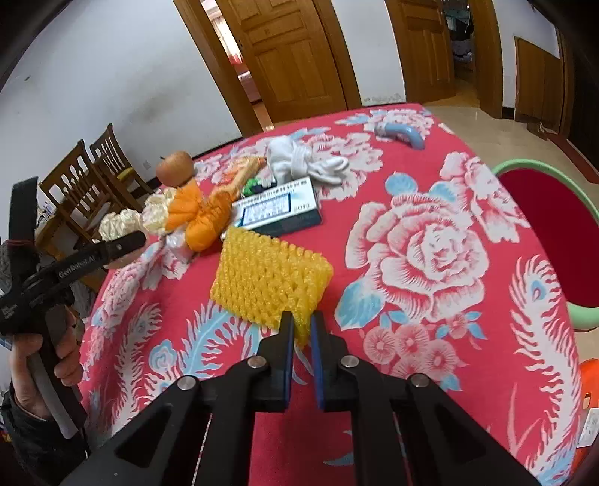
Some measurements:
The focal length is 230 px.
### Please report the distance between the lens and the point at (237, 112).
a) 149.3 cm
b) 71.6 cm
a

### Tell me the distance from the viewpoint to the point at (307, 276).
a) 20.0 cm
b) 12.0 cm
b

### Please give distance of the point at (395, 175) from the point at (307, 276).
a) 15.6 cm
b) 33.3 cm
a

